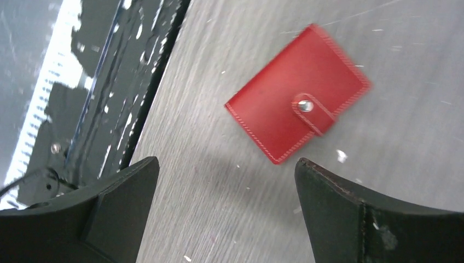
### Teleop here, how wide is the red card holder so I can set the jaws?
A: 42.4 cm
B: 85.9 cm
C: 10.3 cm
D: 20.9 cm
C

